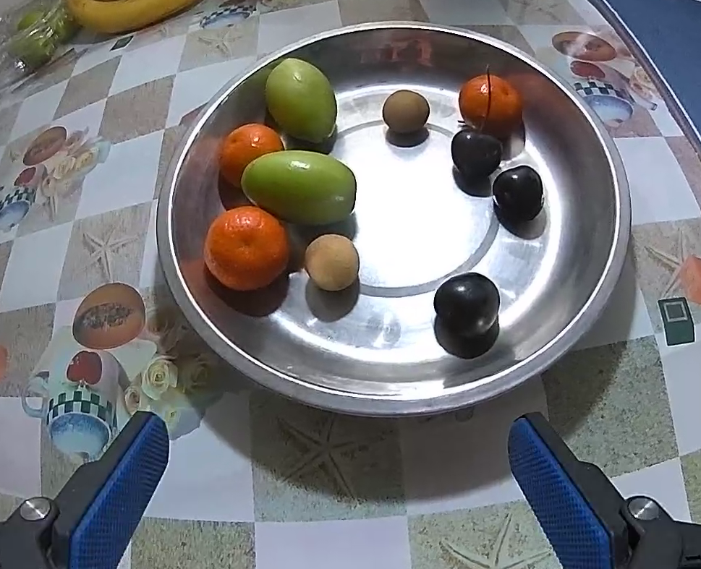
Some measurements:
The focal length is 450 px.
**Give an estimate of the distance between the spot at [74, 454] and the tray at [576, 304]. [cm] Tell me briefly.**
My estimate is 26.1 cm.

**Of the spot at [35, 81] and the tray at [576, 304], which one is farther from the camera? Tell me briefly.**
The spot at [35, 81].

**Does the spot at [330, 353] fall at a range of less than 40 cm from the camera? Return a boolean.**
True

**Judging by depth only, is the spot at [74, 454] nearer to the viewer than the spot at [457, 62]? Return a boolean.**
True

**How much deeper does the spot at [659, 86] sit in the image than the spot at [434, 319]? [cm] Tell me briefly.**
About 4.5 cm further away.

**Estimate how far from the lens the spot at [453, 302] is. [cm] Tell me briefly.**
Depth: 18.5 cm.

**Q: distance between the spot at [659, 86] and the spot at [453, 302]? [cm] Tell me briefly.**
The distance is about 25.3 cm.

